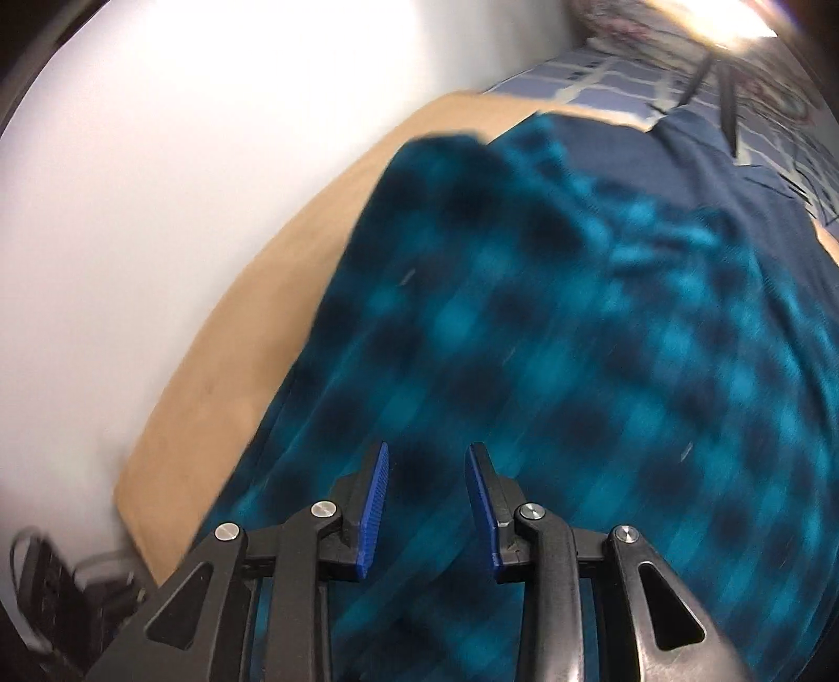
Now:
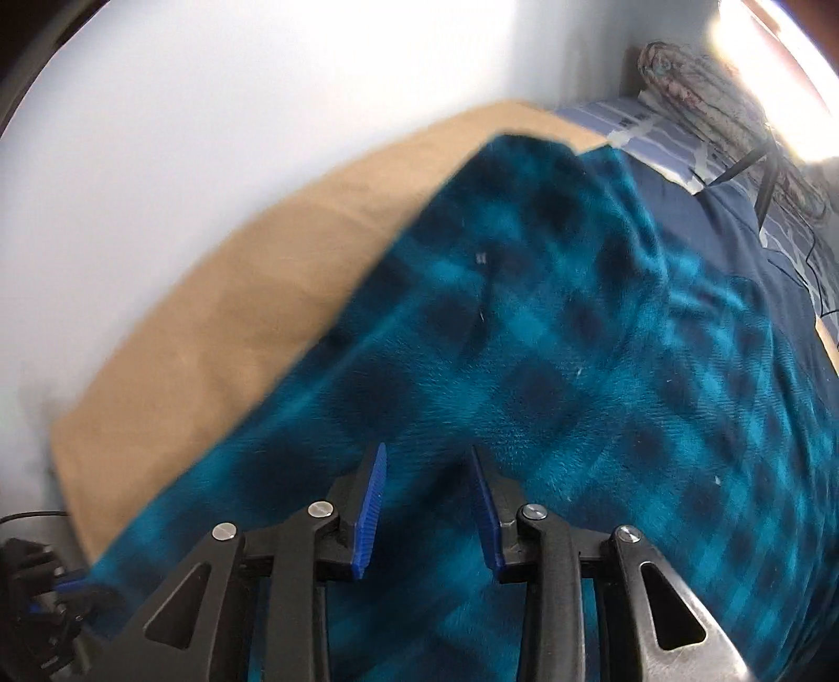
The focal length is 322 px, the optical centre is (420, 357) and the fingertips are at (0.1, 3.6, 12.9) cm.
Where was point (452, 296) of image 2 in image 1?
[390, 316]
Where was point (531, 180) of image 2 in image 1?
[442, 182]
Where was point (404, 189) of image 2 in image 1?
[342, 225]
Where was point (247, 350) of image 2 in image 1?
[244, 398]
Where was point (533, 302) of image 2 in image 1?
[456, 305]
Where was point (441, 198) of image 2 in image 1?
[360, 228]
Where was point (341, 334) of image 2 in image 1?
[310, 369]
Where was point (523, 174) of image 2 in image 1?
[433, 179]
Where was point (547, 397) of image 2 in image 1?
[479, 392]
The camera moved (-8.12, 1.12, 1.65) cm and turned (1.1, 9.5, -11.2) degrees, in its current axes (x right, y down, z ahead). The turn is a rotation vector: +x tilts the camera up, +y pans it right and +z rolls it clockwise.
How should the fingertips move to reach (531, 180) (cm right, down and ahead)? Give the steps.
Match in image 1: (442, 182)
Lens distortion: too large to triangulate
Depth by eye ≈ 23.2 cm
Right of the camera ≈ 9.5 cm
Down from the camera ≈ -15.0 cm
From the fingertips = (right, down, depth) - fingertips = (9.5, -15.0, 23.2) - (0.1, 3.6, 12.9) = (9.4, -18.6, 10.3) cm
Between the fingers? no
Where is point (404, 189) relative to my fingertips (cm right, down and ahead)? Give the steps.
Match in image 1: (342, 225)
Lens distortion: noticeable, but triangulation still works here
With the camera's turn undone = (342, 225) rotated by (-1.1, -9.5, 11.2) degrees = (312, 207)
Shift in x = 312 - 404 = -92 px
Pixels from centre = 312 - 420 = -108 px
Depth = (focal length * move right - pixels from centre * move ahead) / shift = (322 * (-8.12) - (-108) * 1.65) / (-92) = (-2614.64 - (-178.2)) / (-92) = -2436.44 / (-92) = 26.5 cm
Right of the camera ≈ -1.5 cm
Down from the camera ≈ -15.4 cm
From the fingertips = (right, down, depth) - fingertips = (-1.5, -15.4, 26.5) - (0.1, 3.6, 12.9) = (-1.6, -19.0, 13.6) cm
Between the fingers? no
